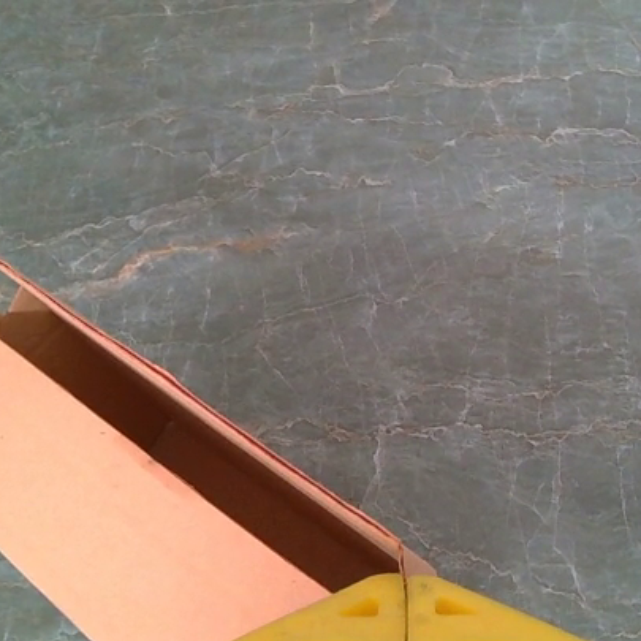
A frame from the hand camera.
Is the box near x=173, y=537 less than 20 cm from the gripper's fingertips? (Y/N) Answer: Y
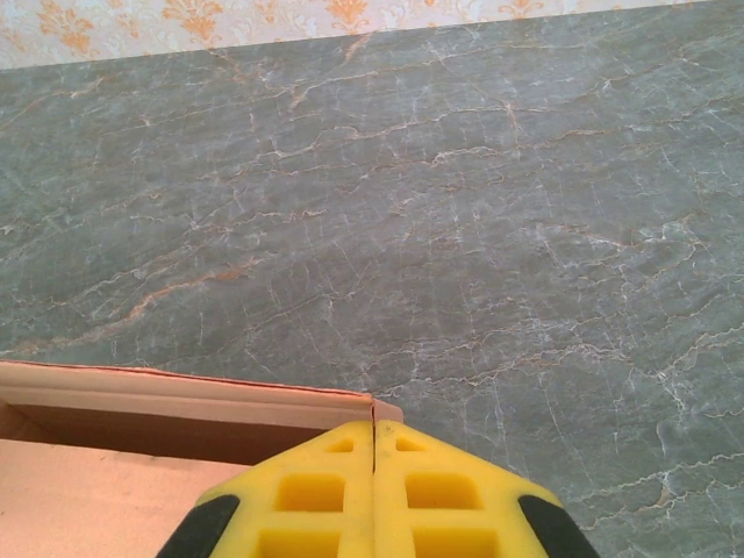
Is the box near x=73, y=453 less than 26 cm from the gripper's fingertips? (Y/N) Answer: Y
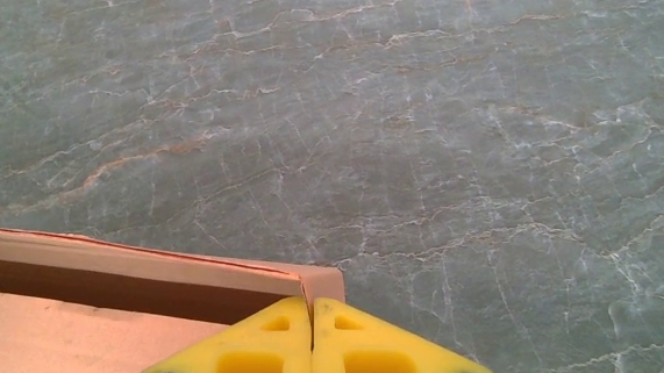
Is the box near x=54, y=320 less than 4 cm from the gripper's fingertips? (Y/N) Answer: N
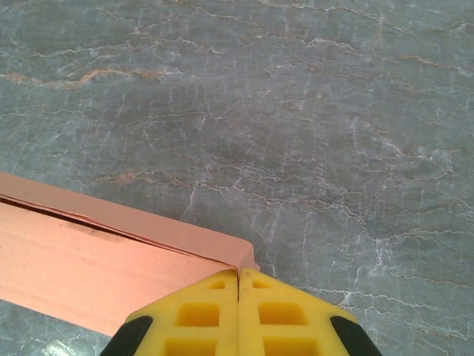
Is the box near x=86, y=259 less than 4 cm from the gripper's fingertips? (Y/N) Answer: N
